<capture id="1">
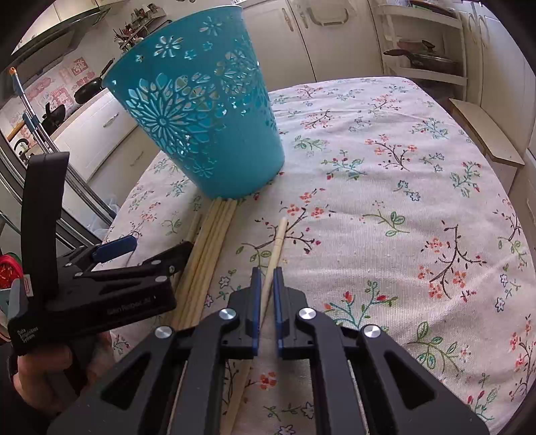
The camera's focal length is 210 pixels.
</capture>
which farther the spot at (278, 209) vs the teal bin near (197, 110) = spot at (278, 209)
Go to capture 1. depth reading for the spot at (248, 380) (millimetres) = 93
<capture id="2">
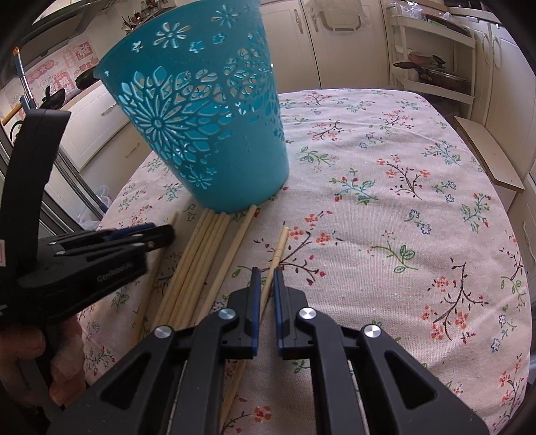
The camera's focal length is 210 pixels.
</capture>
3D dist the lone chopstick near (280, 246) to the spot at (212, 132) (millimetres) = 90
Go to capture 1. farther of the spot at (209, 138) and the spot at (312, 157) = spot at (312, 157)
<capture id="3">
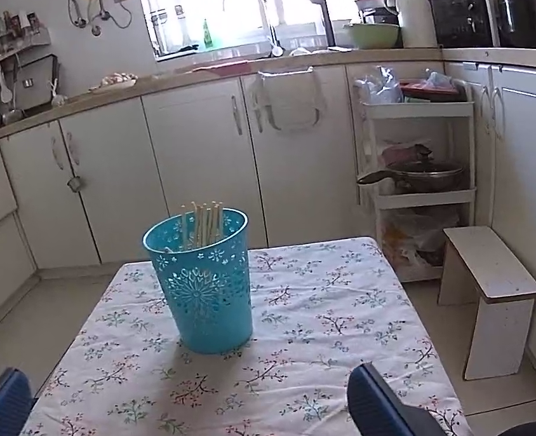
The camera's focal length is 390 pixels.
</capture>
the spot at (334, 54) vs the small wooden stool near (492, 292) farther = spot at (334, 54)
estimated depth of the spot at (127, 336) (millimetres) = 535
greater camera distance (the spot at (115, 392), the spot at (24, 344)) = spot at (24, 344)
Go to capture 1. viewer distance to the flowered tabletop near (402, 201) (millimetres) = 129
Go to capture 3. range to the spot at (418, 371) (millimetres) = 398
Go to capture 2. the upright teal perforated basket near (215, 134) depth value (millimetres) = 116
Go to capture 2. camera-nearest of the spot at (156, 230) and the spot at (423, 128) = spot at (156, 230)
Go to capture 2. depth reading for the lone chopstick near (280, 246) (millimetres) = 145
